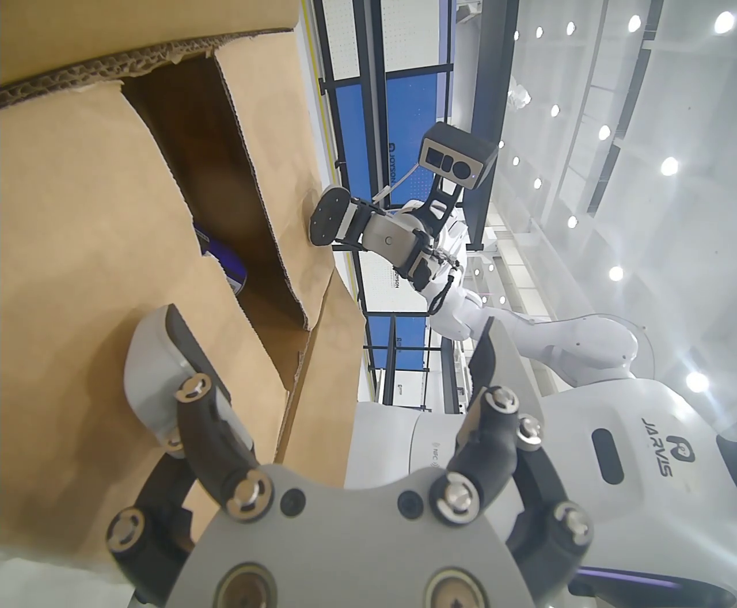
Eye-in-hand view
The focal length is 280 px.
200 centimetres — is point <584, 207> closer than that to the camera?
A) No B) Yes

A

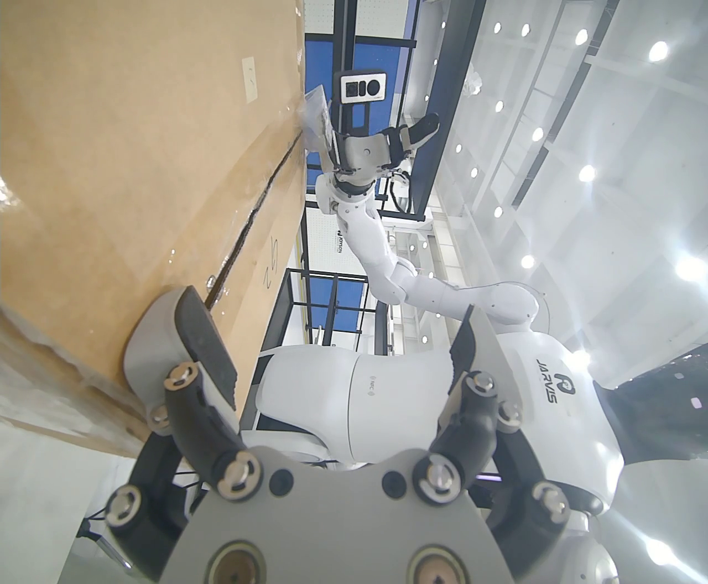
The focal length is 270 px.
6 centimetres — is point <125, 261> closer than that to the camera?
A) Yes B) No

B

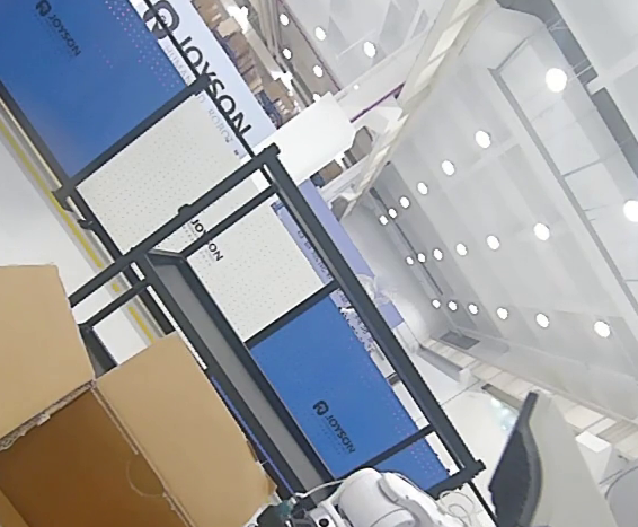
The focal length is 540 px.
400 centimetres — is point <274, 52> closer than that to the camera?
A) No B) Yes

A

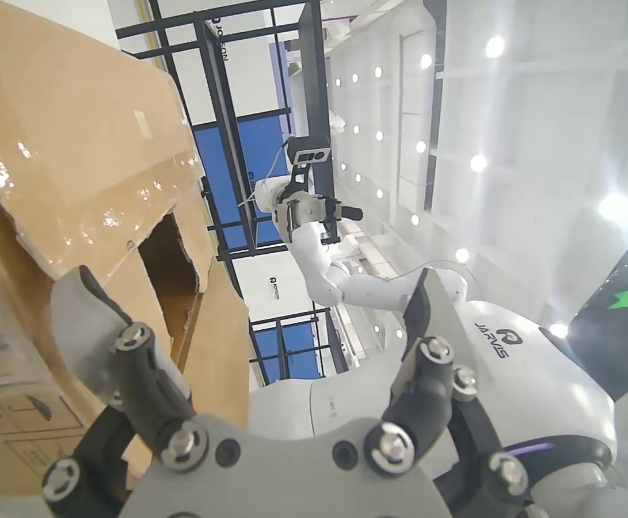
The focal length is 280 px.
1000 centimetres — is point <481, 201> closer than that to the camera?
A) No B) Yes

B

